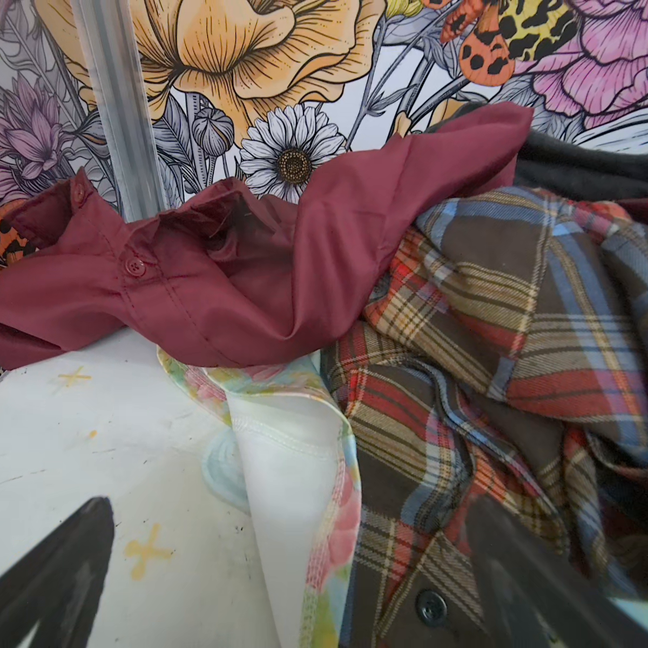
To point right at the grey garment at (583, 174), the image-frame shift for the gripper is up.
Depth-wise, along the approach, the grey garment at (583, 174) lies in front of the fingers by 17.4 cm.
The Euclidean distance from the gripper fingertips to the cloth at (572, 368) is 12.7 cm.
